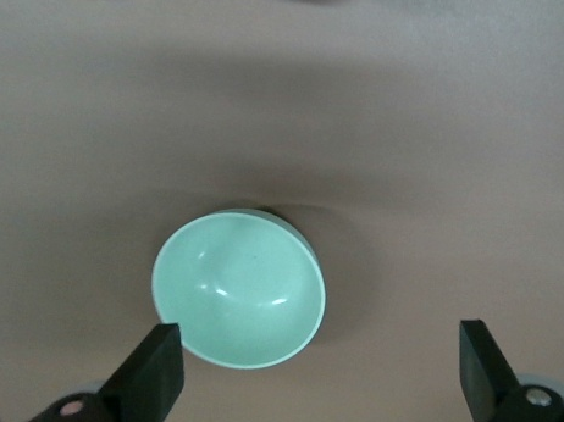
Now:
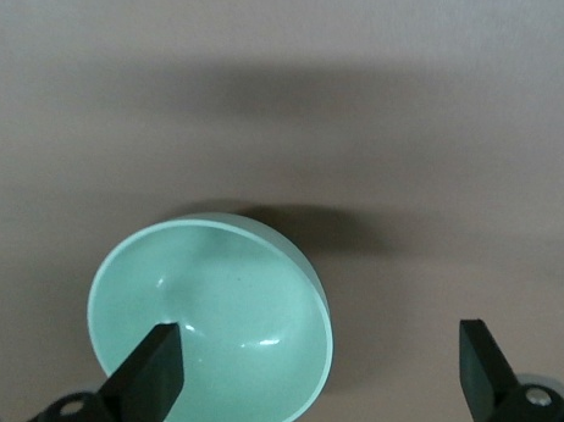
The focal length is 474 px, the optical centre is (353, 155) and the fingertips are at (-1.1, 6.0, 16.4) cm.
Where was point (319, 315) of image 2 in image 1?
[314, 283]
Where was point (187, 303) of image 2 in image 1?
[219, 274]
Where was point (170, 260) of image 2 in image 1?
[208, 242]
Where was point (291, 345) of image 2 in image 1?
[291, 306]
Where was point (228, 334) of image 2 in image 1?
[247, 297]
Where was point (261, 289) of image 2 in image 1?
[272, 265]
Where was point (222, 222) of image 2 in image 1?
[249, 214]
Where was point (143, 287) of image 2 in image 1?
[189, 261]
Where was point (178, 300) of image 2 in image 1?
[213, 272]
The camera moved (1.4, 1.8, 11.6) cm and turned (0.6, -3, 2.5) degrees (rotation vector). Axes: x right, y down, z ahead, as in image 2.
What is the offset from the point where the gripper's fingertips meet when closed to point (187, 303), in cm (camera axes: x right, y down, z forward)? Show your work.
Same point in image 1: (219, 274)
Lens distortion: small
Corrected for the turn = (219, 274) rotated by (-0.6, 3, -2.5) degrees = (250, 283)
Disparity in x = 250 - 187 = 63 px
Pixels from centre = 250 - 353 = -103 px
Depth = (focal length * move right - pixels from centre * move ahead) / disparity = (474 * 1.4 - (-103) * 11.6) / 63 = (663.6 - (-1194.8)) / 63 = 1858.4 / 63 = 29.5 cm
Right of the camera = (x - centre x) * depth / focal length = (187 - 353) * 29.5 / 474 = -10.3 cm
Down from the camera = (y - centre y) * depth / focal length = (303 - 155) * 29.5 / 474 = 9.2 cm
From the fingertips = (right, down, depth) - fingertips = (-10.3, 9.2, 29.5) - (-1.1, 6.0, 16.4) = (-9.2, 3.2, 13.1) cm
If I closed now, would that point be between the fingertips? no
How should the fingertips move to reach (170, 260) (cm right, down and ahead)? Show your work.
Same point in image 1: (208, 242)
Lens distortion: small
Corrected for the turn = (208, 242) rotated by (-0.6, 3, -2.5) degrees = (238, 251)
Disparity in x = 238 - 170 = 68 px
Pixels from centre = 238 - 353 = -115 px
Depth = (focal length * move right - pixels from centre * move ahead) / disparity = (474 * 1.4 - (-115) * 11.6) / 68 = (663.6 - (-1334)) / 68 = 1997.6 / 68 = 29.4 cm
Right of the camera = (x - centre x) * depth / focal length = (170 - 353) * 29.4 / 474 = -11.4 cm
Down from the camera = (y - centre y) * depth / focal length = (260 - 155) * 29.4 / 474 = 6.5 cm
From the fingertips = (right, down, depth) - fingertips = (-11.4, 6.5, 29.4) - (-1.1, 6.0, 16.4) = (-10.3, 0.5, 13.0) cm
If I closed now, would that point be between the fingertips? no
